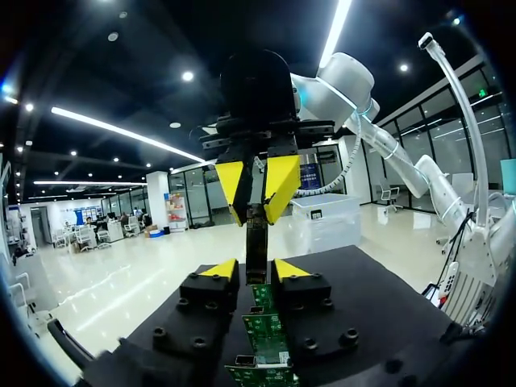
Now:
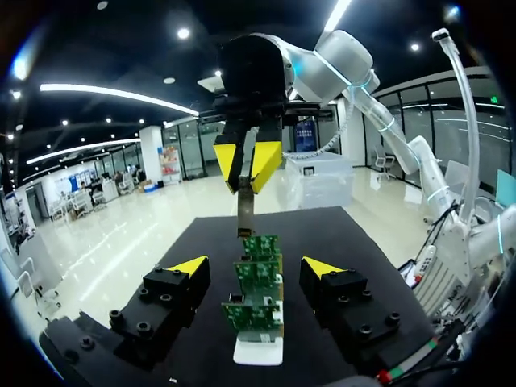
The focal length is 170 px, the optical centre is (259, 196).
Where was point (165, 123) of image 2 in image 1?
[172, 170]
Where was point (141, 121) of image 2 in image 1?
[148, 165]
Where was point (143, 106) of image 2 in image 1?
[149, 149]
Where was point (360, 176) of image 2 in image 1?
[368, 214]
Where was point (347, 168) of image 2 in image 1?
[354, 206]
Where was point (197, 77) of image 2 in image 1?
[202, 123]
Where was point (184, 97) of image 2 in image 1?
[189, 144]
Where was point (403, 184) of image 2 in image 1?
[411, 212]
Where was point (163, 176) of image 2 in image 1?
[169, 223]
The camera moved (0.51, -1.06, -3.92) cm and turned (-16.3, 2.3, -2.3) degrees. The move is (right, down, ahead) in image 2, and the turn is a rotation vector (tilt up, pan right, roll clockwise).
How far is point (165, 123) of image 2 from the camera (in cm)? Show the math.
Match in image 1: (172, 170)
Lens distortion: too large to triangulate
Depth by eye ≈ 530.7 cm
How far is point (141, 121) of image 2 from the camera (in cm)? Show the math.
Match in image 1: (148, 165)
Lens distortion: too large to triangulate
Depth by eye ≈ 421.0 cm
